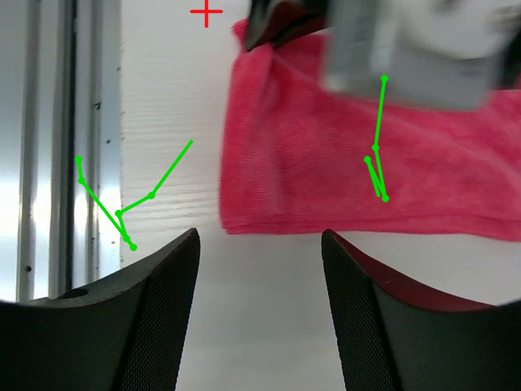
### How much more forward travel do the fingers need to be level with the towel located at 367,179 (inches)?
3.3

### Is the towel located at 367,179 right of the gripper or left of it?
right

